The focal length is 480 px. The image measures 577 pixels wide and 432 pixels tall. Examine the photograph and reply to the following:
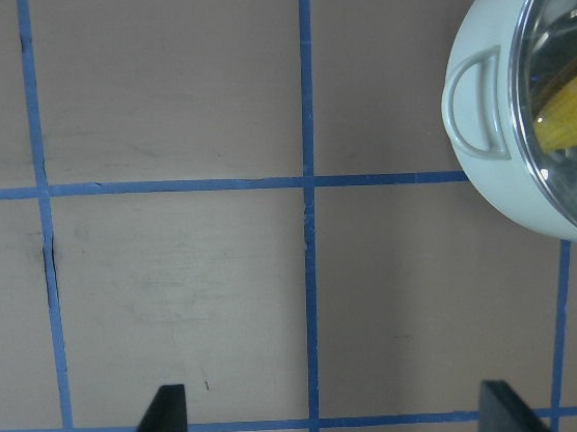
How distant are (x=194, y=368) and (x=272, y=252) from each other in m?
0.136

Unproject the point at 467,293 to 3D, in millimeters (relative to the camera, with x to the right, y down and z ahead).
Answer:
(169, 74, 452)

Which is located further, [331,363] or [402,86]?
[331,363]

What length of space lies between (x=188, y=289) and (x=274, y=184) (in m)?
0.127

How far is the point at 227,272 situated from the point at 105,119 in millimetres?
175

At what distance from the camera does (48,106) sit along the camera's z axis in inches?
16.62

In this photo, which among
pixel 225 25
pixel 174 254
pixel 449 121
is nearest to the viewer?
pixel 449 121

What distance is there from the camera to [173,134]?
0.427 metres

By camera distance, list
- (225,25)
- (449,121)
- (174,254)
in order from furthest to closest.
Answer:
(174,254)
(225,25)
(449,121)

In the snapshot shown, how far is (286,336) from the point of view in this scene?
45.6 centimetres

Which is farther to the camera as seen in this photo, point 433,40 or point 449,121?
point 433,40

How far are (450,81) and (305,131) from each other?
0.147 m

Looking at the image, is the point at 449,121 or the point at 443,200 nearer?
the point at 449,121

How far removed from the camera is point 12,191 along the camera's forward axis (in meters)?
0.432

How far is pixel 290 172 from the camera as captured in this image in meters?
0.433

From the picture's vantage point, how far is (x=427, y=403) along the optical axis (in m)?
0.467

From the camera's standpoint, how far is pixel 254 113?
42.5 cm

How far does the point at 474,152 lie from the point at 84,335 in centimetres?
37.7

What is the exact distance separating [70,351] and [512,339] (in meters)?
0.422

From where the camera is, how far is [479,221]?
1.449 feet

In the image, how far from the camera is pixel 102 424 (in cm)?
46.7

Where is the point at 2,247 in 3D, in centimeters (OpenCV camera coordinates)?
(-26.1, 2.8, 44.0)

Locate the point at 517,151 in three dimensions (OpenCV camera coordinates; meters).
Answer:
(0.144, -0.041, 0.302)
